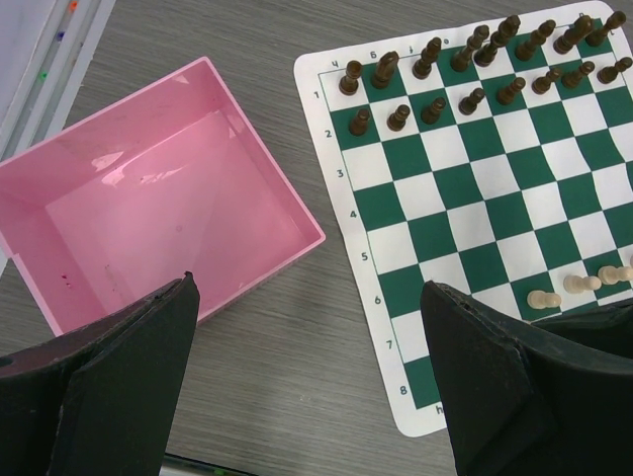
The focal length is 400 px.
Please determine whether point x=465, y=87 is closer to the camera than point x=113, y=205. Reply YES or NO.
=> NO
